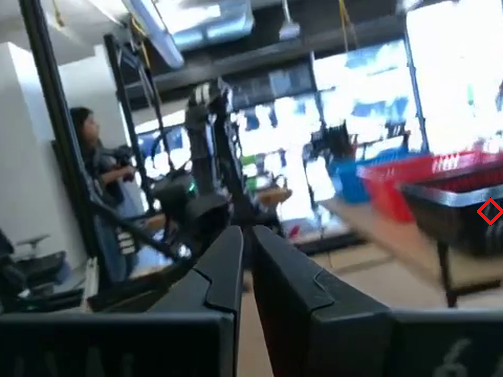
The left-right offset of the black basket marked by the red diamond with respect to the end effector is 19.0 cm right.
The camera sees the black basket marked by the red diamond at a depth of 25.2 cm.
